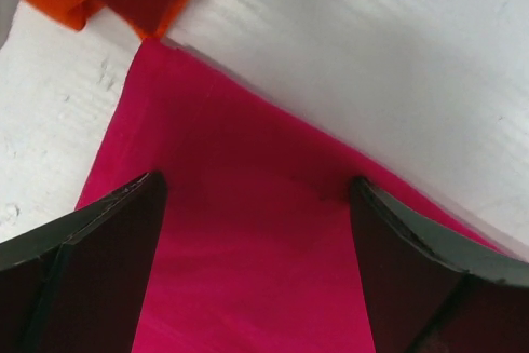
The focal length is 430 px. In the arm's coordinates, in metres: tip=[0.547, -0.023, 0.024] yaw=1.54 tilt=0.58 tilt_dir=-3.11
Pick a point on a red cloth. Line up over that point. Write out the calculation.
Red cloth: at (254, 308)
Going straight down, the gripper lands at: (255, 184)
Offset right in the picture ≈ -0.001 m
Offset up in the picture ≈ -0.055 m
Picture right, in the arm's axes = (cos(yaw), sin(yaw)) = (cos(1.54), sin(1.54)) = (0.031, 1.000)
Picture up, in the arm's axes = (-sin(yaw), cos(yaw)) = (-1.000, 0.031)
Move = offset right × picture right + offset up × picture up = -0.001 × (0.031, 1.000) + (-0.055) × (-1.000, 0.031) = (0.055, -0.003) m
New position = tip + move = (0.547, -0.023) + (0.055, -0.003) = (0.602, -0.026) m
Length of the move = √(0.055² + (-0.003)²) = 0.055 m
Lined up before the move (within 0.02 m)? 0.055 ≥ 0.02, so no
